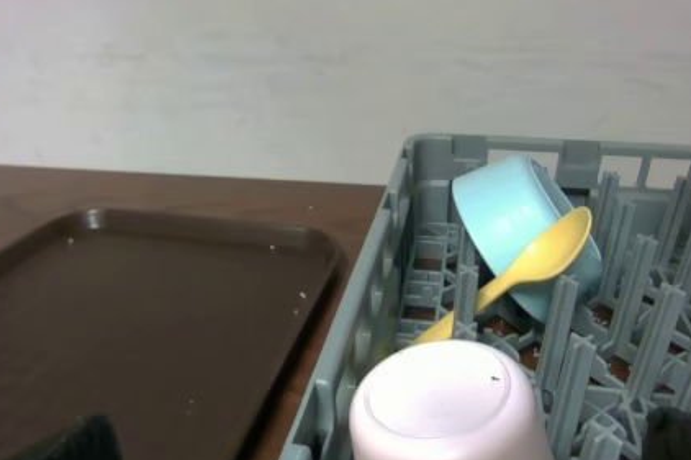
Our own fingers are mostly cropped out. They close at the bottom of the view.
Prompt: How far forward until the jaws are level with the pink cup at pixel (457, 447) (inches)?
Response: 1.4 inches

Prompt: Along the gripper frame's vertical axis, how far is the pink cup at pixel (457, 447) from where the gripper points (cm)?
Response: 3.3 centimeters down

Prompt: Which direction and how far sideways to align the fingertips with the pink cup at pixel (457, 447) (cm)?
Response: 2.3 centimeters right

